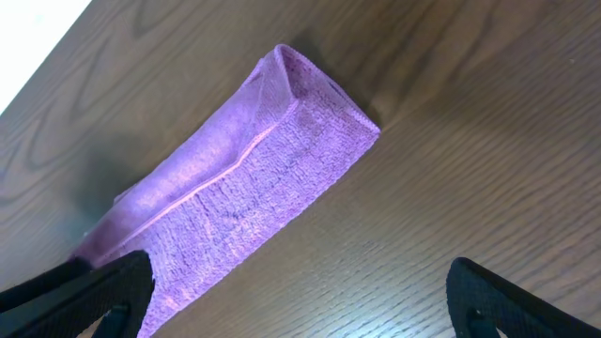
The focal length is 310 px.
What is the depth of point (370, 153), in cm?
22.8
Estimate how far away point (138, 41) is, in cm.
33.4
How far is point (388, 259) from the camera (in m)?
0.218
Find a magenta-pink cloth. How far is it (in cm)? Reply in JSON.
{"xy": [288, 132], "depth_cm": 23.4}
